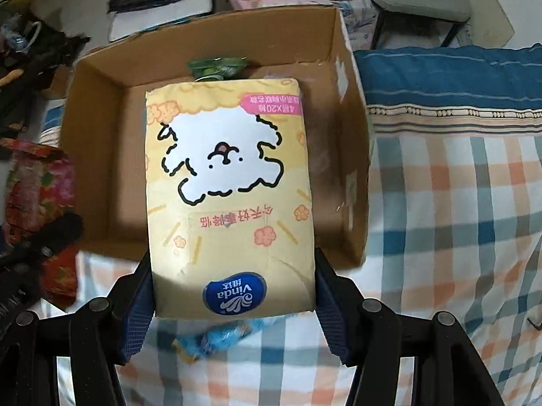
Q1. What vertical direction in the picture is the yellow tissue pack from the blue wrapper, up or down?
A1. up

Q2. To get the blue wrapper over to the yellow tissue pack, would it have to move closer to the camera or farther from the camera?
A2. closer

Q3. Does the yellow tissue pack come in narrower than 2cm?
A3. no

